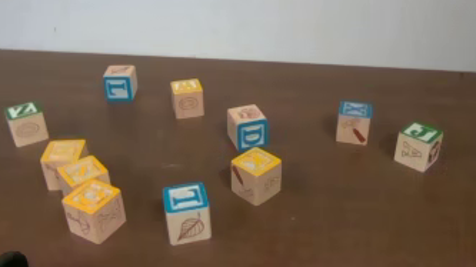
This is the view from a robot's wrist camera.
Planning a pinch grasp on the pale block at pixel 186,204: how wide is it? approximately 2.9 centimeters
